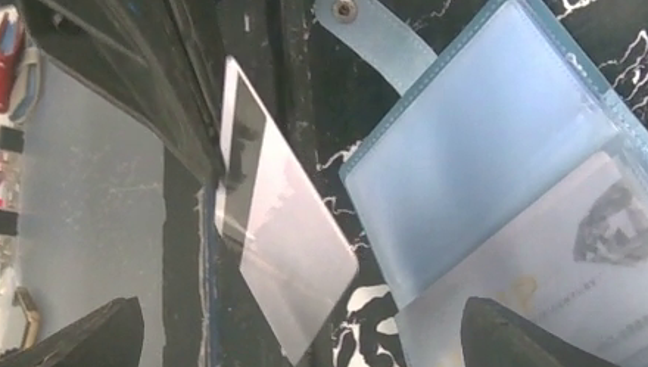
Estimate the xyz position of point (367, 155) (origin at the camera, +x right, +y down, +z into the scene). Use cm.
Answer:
(1.7, -1.1, 25.8)

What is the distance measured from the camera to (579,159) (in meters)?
0.187

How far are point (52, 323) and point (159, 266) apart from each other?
223mm

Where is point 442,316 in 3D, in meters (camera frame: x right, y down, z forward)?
(0.038, 0.043, 0.205)

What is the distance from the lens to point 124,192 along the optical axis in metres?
0.481

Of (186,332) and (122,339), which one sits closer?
(122,339)

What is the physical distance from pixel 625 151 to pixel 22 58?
2.471 ft

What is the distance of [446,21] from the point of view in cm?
25.4

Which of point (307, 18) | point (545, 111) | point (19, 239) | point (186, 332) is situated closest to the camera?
point (545, 111)

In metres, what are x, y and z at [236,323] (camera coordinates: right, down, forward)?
(-0.046, 0.074, 0.333)

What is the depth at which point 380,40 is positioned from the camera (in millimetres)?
257

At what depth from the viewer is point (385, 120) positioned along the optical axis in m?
0.256

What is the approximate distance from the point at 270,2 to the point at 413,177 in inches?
7.03

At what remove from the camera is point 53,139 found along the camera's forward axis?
67.4 centimetres

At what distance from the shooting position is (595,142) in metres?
0.184

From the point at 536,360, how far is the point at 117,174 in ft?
1.481

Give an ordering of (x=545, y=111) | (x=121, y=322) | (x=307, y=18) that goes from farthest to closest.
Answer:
(x=307, y=18)
(x=545, y=111)
(x=121, y=322)

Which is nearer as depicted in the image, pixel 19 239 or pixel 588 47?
pixel 588 47

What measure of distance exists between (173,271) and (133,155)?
0.126 meters

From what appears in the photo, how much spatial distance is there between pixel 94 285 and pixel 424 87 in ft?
1.159

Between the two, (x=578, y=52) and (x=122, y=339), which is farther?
(x=578, y=52)

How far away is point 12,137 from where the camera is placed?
78.5cm

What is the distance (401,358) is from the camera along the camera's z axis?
0.236 m
